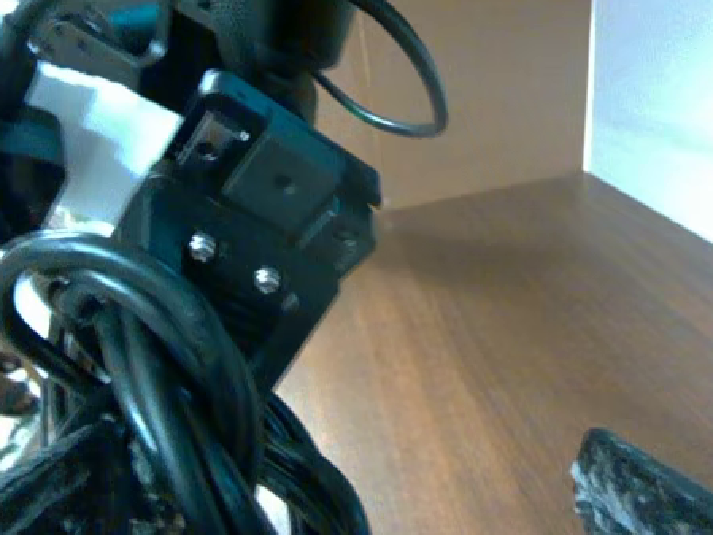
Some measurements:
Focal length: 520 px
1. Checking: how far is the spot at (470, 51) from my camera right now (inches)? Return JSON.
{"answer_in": 36.0}
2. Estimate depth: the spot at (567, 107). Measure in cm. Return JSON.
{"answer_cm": 98.7}
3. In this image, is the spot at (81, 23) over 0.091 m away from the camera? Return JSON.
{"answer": true}
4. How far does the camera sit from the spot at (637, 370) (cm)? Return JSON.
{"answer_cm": 55.2}
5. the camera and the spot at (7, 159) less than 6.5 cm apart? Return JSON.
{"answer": false}
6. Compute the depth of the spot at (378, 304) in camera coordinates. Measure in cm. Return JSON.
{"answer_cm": 74.8}
